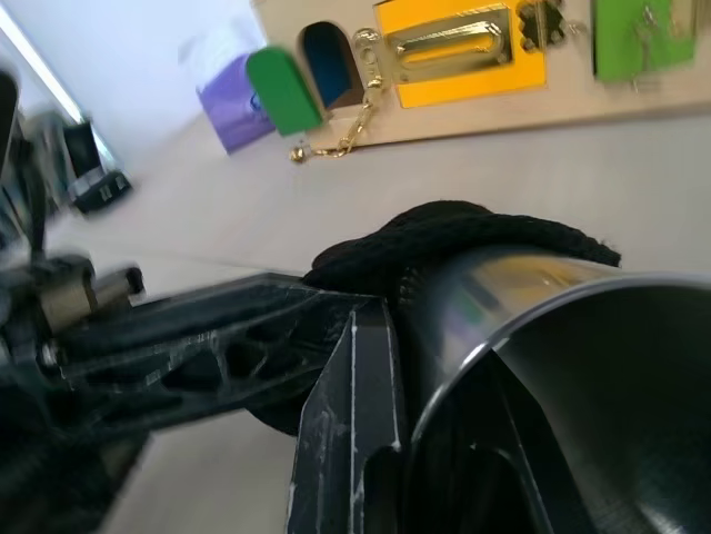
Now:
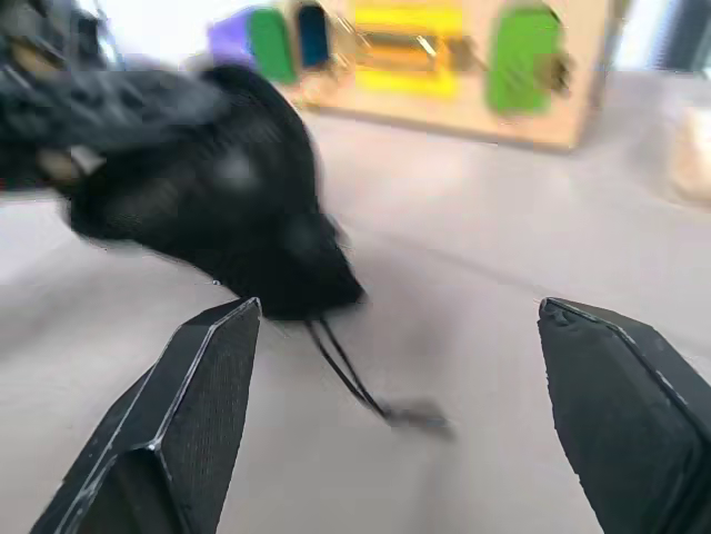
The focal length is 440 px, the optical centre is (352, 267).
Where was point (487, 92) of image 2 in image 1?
[594, 63]
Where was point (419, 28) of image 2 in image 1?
[474, 9]
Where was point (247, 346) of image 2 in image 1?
on the gripper
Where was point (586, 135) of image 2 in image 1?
out of view
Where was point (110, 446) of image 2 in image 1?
on the gripper
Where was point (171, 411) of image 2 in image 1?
on the gripper
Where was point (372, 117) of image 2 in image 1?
[430, 140]
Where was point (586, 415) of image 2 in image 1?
on the gripper
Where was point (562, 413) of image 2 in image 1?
on the gripper
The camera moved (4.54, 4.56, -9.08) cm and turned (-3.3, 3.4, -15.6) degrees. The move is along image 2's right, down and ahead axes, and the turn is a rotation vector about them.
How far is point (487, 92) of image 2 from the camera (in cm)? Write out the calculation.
Same point in image 1: (594, 63)
Lens distortion: small
With the camera's turn undone = (594, 63) rotated by (3.3, -3.4, 15.6) degrees = (615, 109)
Parallax in x = 615 - 487 = 128 px
Pixels from centre = 615 - 352 = 263 px
Depth = (focal length · move right - pixels from centre · move ahead) / parallax = (440 · 4.54 - 263 · (-9.08)) / 128 = (1997.6 - (-2388.04)) / 128 = 4385.64 / 128 = 34.3 cm
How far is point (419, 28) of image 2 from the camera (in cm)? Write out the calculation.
Same point in image 1: (474, 9)
Lens distortion: small
With the camera's turn undone = (474, 9) rotated by (3.3, -3.4, 15.6) degrees = (519, 20)
Parallax in x = 519 - 419 = 100 px
Pixels from centre = 519 - 352 = 167 px
Depth = (focal length · move right - pixels from centre · move ahead) / parallax = (440 · 4.54 - 167 · (-9.08)) / 100 = (1997.6 - (-1516.36)) / 100 = 3513.96 / 100 = 35.1 cm
